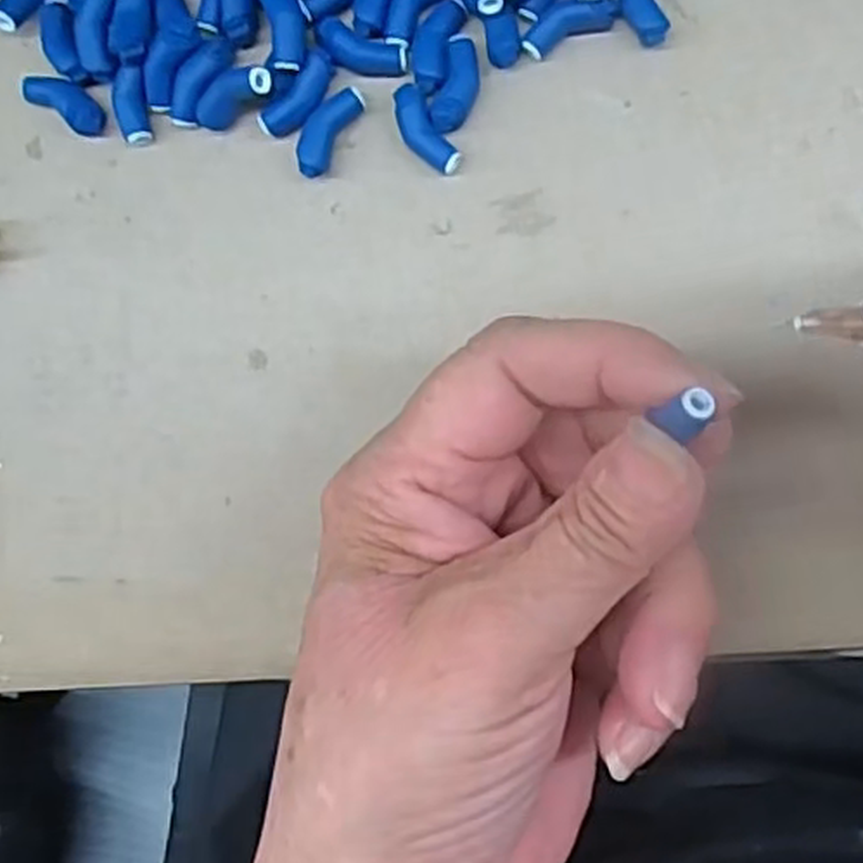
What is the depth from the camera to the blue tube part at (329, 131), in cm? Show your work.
Edges: (352, 86), (301, 174)
Physical size across the view ≈ 2.5 cm
Size in pixels = √((352 − 301)² + (174 − 86)²) = 102 px
Focal length ≈ 970 px
Depth = focal length × physical size / size in pixels = 970 × 2.5 / 102 = 23.8 cm
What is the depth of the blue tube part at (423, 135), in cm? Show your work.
Edges: (397, 88), (448, 175)
Physical size across the view ≈ 2.5 cm
Size in pixels = √((448 − 397)² + (175 − 88)²) = 101 px
Depth = focal length × physical size / size in pixels = 970 × 2.5 / 101 = 24.0 cm
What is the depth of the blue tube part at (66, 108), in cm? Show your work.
Edges: (24, 77), (105, 130)
Physical size across the view ≈ 2.5 cm
Size in pixels = √((105 − 24)² + (130 − 77)²) = 97 px
Depth = focal length × physical size / size in pixels = 970 × 2.5 / 97 = 25.0 cm
